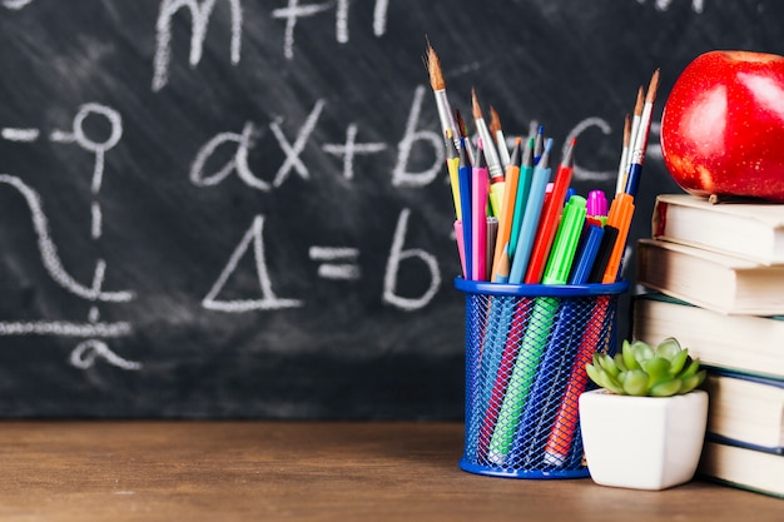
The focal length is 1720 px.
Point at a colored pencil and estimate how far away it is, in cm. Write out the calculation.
Pixel: (507, 208)
Edge pixels: (495, 279), (519, 138)
Apparent span = √((519 − 495)² + (279 − 138)²) = 143 px
Physical span ≈ 7.2 cm
Distance = focal length × physical span ÷ apparent span = 1720 × 7.2 ÷ 143 = 86.6 cm
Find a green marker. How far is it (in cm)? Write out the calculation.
Pixel: (536, 331)
Edge pixels: (496, 463), (579, 195)
Apparent span = √((579 − 496)² + (463 − 195)²) = 281 px
Physical span ≈ 14.0 cm
Distance = focal length × physical span ÷ apparent span = 1720 × 14.0 ÷ 281 = 85.7 cm
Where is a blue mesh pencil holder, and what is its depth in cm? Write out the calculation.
Pixel: (530, 373)
Edge pixels: (507, 476), (550, 286)
Apparent span = √((550 − 507)² + (476 − 286)²) = 195 px
Physical span ≈ 9.8 cm
Distance = focal length × physical span ÷ apparent span = 1720 × 9.8 ÷ 195 = 86.4 cm
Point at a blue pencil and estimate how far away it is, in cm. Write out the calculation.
Pixel: (531, 217)
Edge pixels: (515, 283), (550, 138)
Apparent span = √((550 − 515)² + (283 − 138)²) = 149 px
Physical span ≈ 7.4 cm
Distance = focal length × physical span ÷ apparent span = 1720 × 7.4 ÷ 149 = 85.4 cm
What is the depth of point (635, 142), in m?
0.89
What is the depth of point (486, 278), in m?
0.88
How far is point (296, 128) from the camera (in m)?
1.02
